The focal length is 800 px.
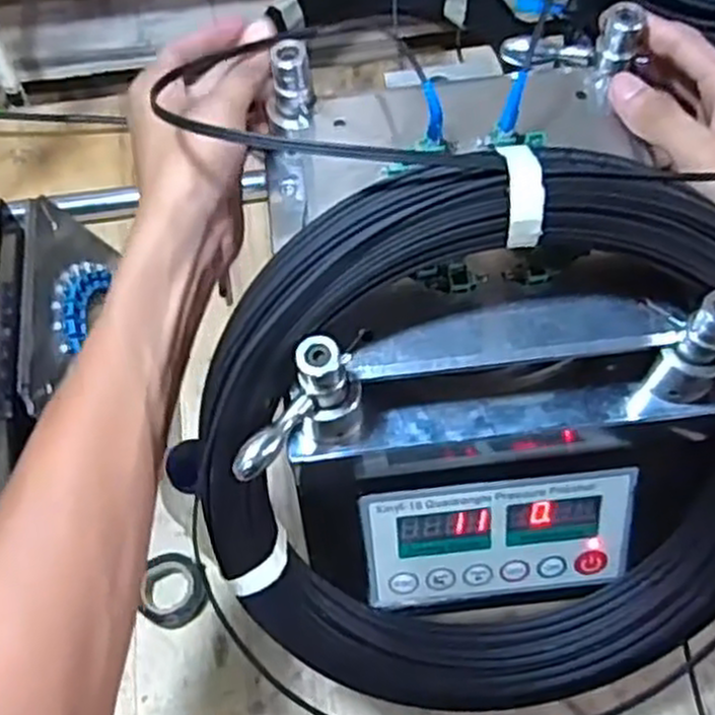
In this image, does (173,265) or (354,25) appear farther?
(354,25)

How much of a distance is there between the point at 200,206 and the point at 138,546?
16.7 cm

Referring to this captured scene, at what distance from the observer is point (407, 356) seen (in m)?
0.373

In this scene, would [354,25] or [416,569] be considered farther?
[354,25]

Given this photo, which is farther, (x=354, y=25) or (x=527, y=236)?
(x=354, y=25)

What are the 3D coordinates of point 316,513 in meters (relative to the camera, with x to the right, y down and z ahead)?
(-0.023, 0.088, 0.437)

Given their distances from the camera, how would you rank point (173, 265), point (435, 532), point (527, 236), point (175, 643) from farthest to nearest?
point (175, 643) → point (435, 532) → point (173, 265) → point (527, 236)

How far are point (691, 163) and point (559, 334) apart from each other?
10.8cm

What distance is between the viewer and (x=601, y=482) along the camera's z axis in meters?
0.436

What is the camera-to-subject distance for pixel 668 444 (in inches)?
17.36

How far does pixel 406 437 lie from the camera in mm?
392

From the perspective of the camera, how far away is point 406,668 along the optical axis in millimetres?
432

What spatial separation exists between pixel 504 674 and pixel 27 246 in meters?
0.416

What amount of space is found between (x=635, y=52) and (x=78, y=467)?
1.152 ft

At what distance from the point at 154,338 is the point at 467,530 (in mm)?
205

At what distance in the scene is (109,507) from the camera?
13.11 inches

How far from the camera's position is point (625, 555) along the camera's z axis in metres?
0.461

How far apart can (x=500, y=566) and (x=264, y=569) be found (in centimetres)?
14.7

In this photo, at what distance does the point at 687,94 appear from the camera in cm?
45.1

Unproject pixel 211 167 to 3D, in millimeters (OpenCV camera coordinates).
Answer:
(-73, -93, 405)

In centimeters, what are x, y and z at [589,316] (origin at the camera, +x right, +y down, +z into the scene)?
(10.9, -1.8, 37.7)

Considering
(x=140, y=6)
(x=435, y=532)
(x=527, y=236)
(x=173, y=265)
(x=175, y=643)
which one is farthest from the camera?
(x=140, y=6)

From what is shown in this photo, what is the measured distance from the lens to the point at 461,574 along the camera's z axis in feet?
1.521
